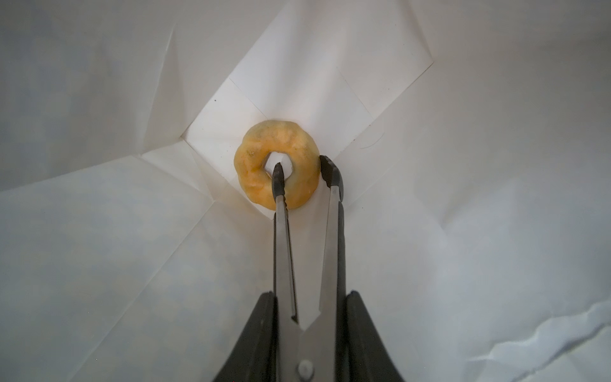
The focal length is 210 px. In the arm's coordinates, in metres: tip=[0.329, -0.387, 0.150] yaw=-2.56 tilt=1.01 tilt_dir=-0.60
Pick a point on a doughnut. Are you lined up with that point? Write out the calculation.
Doughnut: at (272, 136)
Going straight down, the gripper lands at: (307, 308)
Offset right in the image ≈ -0.054 m
Offset up in the image ≈ 0.126 m
Image right, in the arm's axes = (cos(yaw), sin(yaw)) = (cos(-2.56), sin(-2.56)) = (-0.836, -0.549)
Image up, in the arm's axes = (-sin(yaw), cos(yaw)) = (0.549, -0.836)
Move = offset right · image right + offset up · image up = -0.054 · (-0.836, -0.549) + 0.126 · (0.549, -0.836) = (0.114, -0.076) m
New position = tip + move = (0.329, -0.387) + (0.114, -0.076) = (0.443, -0.463) m
Length of the move = √(0.114² + (-0.076)²) = 0.137 m
Lined up (within 0.02 m)? 0.137 ≥ 0.02, so no
